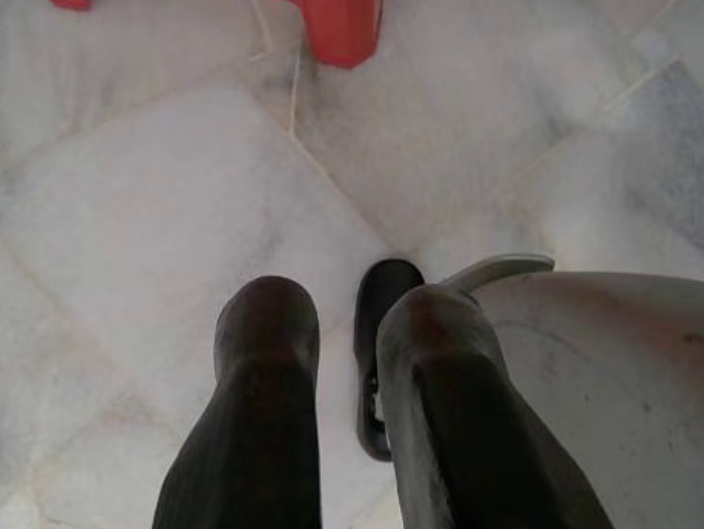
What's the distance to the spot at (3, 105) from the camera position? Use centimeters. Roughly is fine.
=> 62
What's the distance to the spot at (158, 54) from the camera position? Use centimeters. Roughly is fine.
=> 63
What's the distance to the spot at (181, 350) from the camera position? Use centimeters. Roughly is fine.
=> 62
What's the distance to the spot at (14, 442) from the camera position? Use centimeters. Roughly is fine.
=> 62
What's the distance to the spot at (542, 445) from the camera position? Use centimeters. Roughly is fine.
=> 7
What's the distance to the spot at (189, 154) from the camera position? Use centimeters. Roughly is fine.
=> 63
